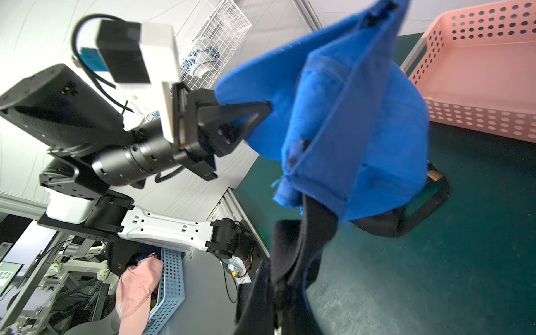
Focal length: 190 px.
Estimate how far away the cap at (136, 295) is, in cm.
65.7
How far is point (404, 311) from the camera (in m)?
0.30
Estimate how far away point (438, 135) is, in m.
0.39
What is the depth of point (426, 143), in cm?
15.4
